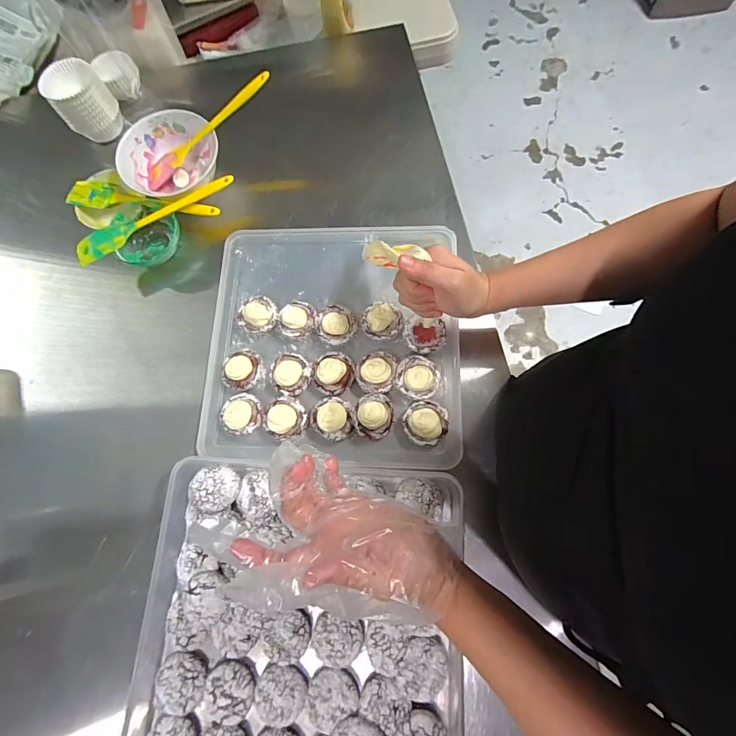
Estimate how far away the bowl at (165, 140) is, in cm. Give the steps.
Edges: (115, 153), (218, 153)
Actual size ~ 13.7 cm
Apparent size = 218 - 115 = 103 px
Focal length ~ 390 px
Depth = focal length * actual size / apparent size = 390 * 13.7 / 103 = 51.9 cm
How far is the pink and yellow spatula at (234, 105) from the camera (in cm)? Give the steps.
Edges: (266, 70), (149, 187)
Actual size ~ 21.2 cm
Apparent size = sqrt((266 - 149)**2 + (187 - 70)**2) = 165 px
Depth = focal length * actual size / apparent size = 390 * 21.2 / 165 = 50.1 cm
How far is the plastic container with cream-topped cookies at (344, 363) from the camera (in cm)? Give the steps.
Edges: (209, 348), (459, 348)
Actual size ~ 30.1 cm
Apparent size = 459 - 209 = 250 px
Depth = focal length * actual size / apparent size = 390 * 30.1 / 250 = 47.0 cm
